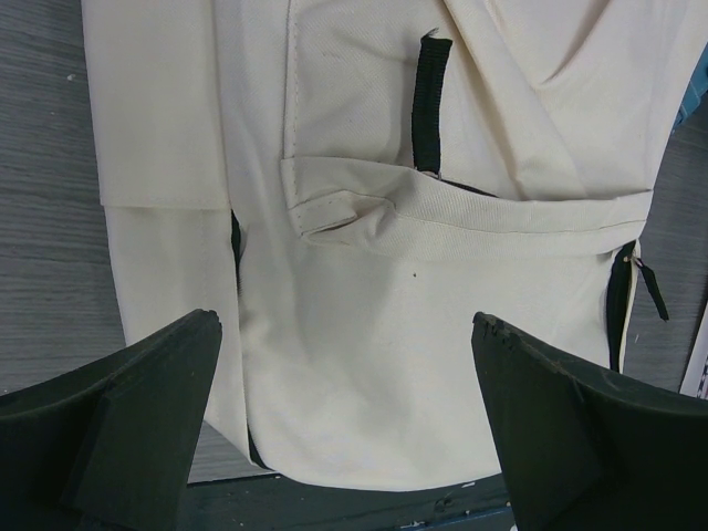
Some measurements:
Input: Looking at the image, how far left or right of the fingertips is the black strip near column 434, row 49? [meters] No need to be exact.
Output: Right 0.03 meters.
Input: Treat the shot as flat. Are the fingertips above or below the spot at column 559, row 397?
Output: Above.
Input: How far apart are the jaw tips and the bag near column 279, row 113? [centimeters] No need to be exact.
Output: ~9 centimeters.
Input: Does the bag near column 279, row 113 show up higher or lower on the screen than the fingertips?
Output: Higher.
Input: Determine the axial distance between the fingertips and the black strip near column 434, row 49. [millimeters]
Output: ~76 millimeters.
